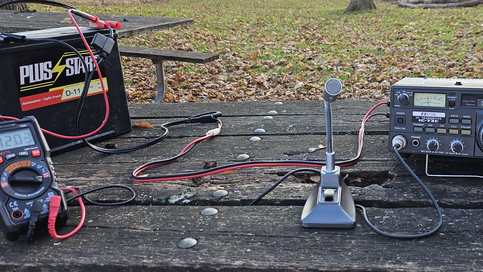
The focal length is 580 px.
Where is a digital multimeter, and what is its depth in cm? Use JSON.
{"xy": [18, 173], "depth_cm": 63.8}
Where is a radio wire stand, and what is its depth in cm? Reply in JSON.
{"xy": [476, 176], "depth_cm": 73.5}
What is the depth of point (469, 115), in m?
0.726
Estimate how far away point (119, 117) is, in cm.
96.2
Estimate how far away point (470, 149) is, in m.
0.729
